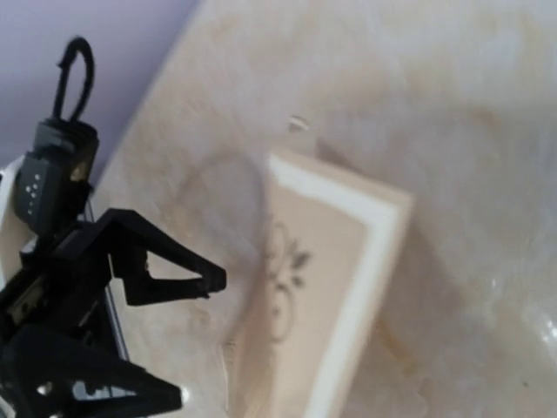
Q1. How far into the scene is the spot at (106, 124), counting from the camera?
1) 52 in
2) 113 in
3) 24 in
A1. 3)

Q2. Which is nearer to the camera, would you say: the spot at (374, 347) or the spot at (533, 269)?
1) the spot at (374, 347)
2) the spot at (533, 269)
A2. 2)

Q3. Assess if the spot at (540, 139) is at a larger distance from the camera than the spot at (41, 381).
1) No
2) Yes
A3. 2)

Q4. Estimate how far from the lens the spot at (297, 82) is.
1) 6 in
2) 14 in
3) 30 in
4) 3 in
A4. 2)

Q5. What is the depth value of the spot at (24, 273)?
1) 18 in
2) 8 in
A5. 2)

